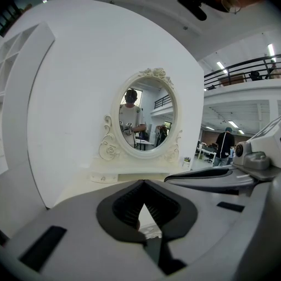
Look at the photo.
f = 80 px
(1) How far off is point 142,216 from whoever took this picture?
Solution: About 0.284 m.
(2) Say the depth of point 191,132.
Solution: Looks like 0.745 m.
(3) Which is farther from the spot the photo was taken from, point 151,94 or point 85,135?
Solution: It would be point 151,94.
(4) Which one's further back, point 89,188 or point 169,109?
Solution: point 169,109
